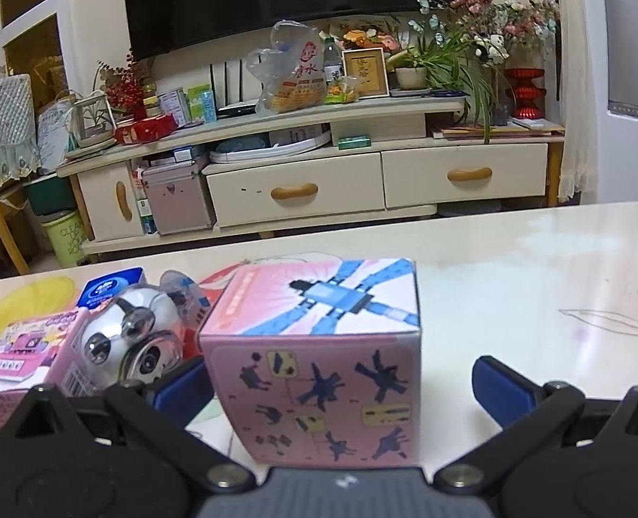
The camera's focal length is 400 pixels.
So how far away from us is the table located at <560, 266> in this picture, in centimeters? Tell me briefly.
The camera is separated from the table located at <560, 266> by 21.4cm.

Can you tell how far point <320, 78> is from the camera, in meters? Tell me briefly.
From the viewpoint of this photo, point <320, 78> is 0.995m away.

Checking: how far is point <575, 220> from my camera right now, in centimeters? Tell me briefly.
The range from the camera to point <575, 220> is 26.0cm.

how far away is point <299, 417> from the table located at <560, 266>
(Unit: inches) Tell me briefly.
The estimated distance from point <299, 417> to the table located at <560, 266> is 7.5in.

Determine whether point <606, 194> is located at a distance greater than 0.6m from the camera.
yes

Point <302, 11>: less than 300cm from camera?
yes

